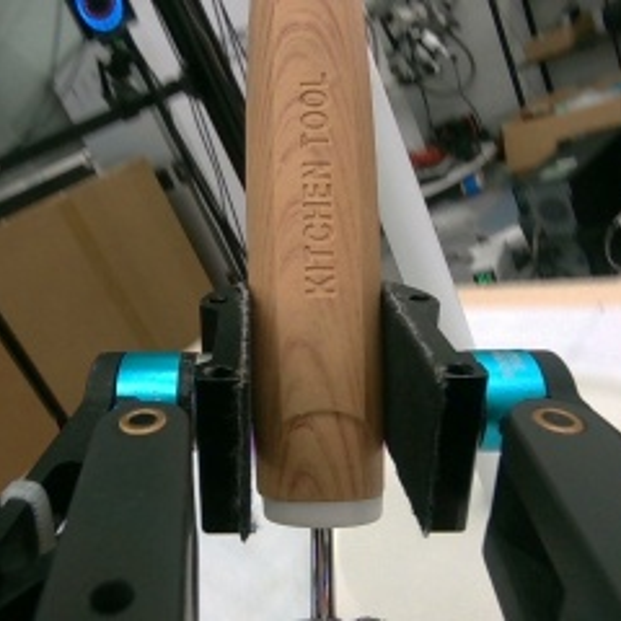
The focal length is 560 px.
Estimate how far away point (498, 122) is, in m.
2.86
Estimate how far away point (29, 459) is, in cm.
183.4
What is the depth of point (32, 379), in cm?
186.3
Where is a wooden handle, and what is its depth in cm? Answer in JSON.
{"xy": [314, 275], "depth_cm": 9.3}
